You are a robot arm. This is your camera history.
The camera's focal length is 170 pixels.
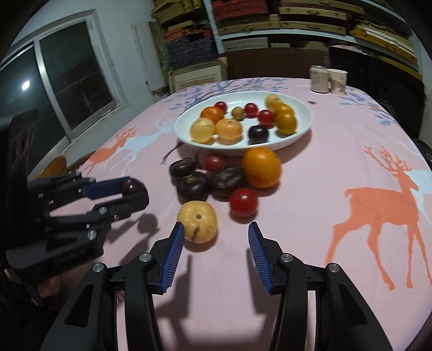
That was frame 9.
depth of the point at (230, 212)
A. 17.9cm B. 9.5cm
A.
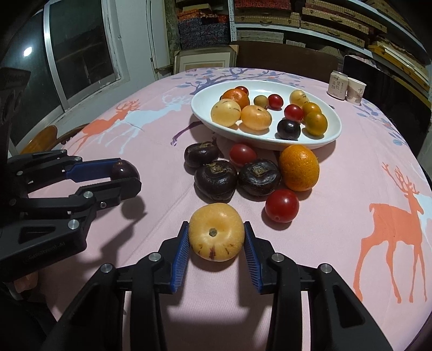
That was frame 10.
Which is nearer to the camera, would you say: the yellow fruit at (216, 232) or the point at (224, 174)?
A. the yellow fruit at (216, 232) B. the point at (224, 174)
A.
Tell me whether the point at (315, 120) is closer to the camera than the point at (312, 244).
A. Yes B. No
B.
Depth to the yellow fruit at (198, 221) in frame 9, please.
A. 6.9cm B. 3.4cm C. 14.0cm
C.
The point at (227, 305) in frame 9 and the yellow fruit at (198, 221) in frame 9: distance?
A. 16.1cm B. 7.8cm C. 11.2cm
B.
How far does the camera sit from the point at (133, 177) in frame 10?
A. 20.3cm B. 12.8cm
B.
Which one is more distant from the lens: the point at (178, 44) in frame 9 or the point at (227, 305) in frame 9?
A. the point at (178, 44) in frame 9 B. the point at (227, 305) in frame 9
A.
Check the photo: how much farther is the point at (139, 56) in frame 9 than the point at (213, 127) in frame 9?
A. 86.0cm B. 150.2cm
A.
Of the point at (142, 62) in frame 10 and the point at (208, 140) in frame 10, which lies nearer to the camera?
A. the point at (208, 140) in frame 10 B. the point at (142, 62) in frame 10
A.
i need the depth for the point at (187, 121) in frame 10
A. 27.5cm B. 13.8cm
A.
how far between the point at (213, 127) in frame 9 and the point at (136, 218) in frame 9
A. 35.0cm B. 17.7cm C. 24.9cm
B.
